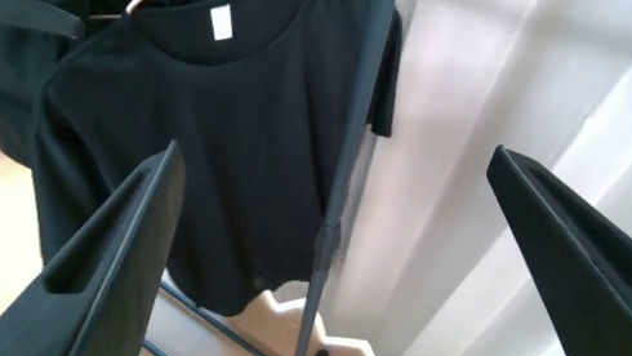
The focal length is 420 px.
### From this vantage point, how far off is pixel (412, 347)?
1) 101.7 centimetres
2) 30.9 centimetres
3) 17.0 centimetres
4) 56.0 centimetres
1)

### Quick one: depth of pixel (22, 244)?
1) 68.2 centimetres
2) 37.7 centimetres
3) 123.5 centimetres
3)

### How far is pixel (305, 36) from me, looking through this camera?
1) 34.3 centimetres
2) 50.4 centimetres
2)

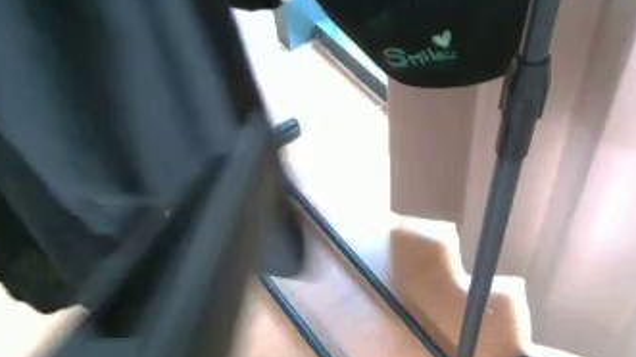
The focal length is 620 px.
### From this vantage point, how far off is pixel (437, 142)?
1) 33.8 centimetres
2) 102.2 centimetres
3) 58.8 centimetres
2)

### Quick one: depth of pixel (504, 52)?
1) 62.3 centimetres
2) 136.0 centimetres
1)

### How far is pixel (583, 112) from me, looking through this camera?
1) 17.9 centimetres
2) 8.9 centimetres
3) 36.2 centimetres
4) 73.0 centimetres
4)

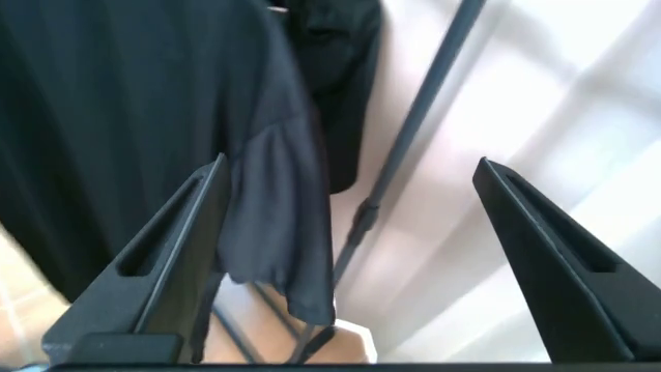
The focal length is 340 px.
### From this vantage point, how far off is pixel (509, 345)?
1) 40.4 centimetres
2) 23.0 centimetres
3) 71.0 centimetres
3)

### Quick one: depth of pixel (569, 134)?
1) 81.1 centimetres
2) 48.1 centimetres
2)

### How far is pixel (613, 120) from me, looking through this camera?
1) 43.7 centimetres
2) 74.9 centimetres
1)

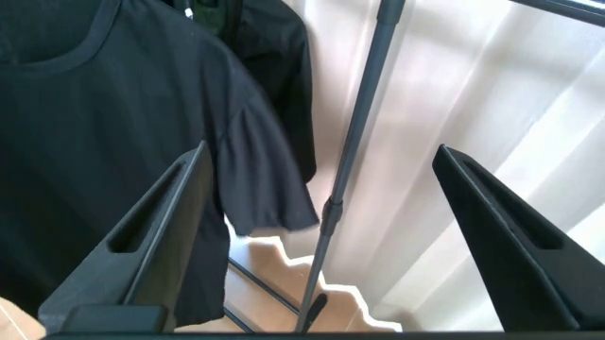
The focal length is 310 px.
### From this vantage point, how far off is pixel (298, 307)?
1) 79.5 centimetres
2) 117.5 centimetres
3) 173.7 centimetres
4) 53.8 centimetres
2)

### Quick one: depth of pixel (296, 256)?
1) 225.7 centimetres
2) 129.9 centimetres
2)

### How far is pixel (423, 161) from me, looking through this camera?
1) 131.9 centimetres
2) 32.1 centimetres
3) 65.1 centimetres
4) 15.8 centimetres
3)

